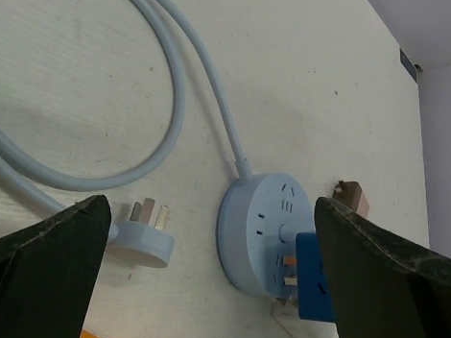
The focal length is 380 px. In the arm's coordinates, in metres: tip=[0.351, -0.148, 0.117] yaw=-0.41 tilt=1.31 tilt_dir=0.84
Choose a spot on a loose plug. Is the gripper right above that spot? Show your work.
Loose plug: pixel (143, 238)
Going straight down, the gripper lands at: (81, 223)
Gap right in the picture ≈ 0.019 m
Gap up in the picture ≈ -0.008 m
Picture right, in the arm's axes = (cos(yaw), sin(yaw)) = (cos(-0.41), sin(-0.41)) = (0.917, -0.399)
Picture up, in the arm's axes = (-sin(yaw), cos(yaw)) = (0.399, 0.917)
Move = gap right × picture right + gap up × picture up = 0.019 × (0.917, -0.399) + (-0.008) × (0.399, 0.917) = (0.014, -0.015) m
Goal = tip + move = (0.351, -0.148) + (0.014, -0.015) = (0.365, -0.163) m
Distance to move = √(0.014² + (-0.015)²) = 0.021 m
Lined up (within 0.02 m)? 0.021 ≥ 0.02, so no
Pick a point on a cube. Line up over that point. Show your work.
Cube: pixel (316, 277)
Going straight down, the gripper lands at: (81, 223)
Gap right in the picture ≈ 0.134 m
Gap up in the picture ≈ -0.029 m
Picture right, in the arm's axes = (cos(yaw), sin(yaw)) = (cos(-0.41), sin(-0.41)) = (0.917, -0.399)
Picture up, in the arm's axes = (-sin(yaw), cos(yaw)) = (0.399, 0.917)
Move = gap right × picture right + gap up × picture up = 0.134 × (0.917, -0.399) + (-0.029) × (0.399, 0.917) = (0.111, -0.080) m
Goal = tip + move = (0.351, -0.148) + (0.111, -0.080) = (0.462, -0.228) m
Distance to move = √(0.111² + (-0.080)²) = 0.137 m
Lined up before the move (within 0.02 m)? 0.137 ≥ 0.02, so no
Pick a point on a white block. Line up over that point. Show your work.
White block: pixel (303, 332)
Going straight down, the gripper lands at: (81, 223)
Gap right in the picture ≈ 0.202 m
Gap up in the picture ≈ -0.077 m
Picture right, in the arm's axes = (cos(yaw), sin(yaw)) = (cos(-0.41), sin(-0.41)) = (0.917, -0.399)
Picture up, in the arm's axes = (-sin(yaw), cos(yaw)) = (0.399, 0.917)
Move = gap right × picture right + gap up × picture up = 0.202 × (0.917, -0.399) + (-0.077) × (0.399, 0.917) = (0.155, -0.151) m
Goal = tip + move = (0.351, -0.148) + (0.155, -0.151) = (0.506, -0.299) m
Distance to move = √(0.155² + (-0.151)²) = 0.216 m
Lined up before the move (within 0.02 m)? 0.216 ≥ 0.02, so no
